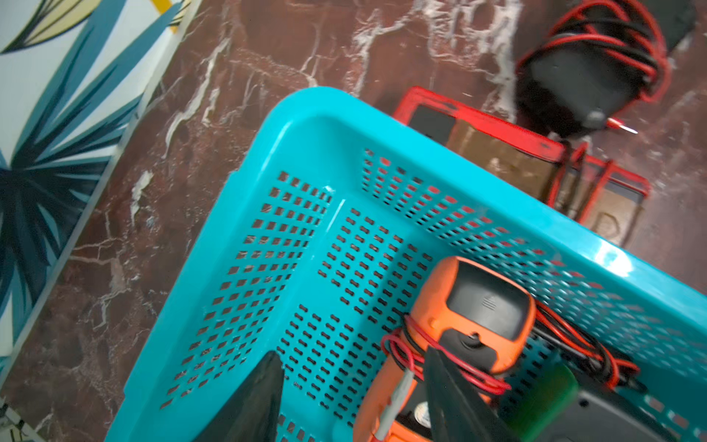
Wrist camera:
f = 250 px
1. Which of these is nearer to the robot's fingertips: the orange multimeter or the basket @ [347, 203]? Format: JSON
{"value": "orange multimeter"}
